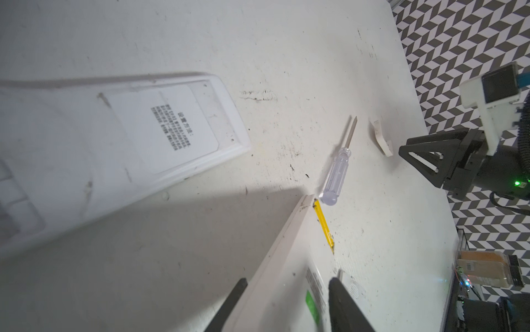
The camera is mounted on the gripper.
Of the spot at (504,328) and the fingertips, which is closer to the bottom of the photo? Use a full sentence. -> The spot at (504,328) is nearer the bottom of the photo than the fingertips.
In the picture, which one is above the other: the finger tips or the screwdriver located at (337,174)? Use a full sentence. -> In the picture, the screwdriver located at (337,174) is above the finger tips.
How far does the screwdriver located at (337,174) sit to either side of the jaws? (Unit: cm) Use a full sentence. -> Laterally, the screwdriver located at (337,174) lies away from the gripper tips by 6.2 cm to the right.
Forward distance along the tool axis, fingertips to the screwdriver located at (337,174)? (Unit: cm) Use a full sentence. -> Counting only the direction the gripper points, the screwdriver located at (337,174) is ahead of the jaw tips by 12.3 cm.
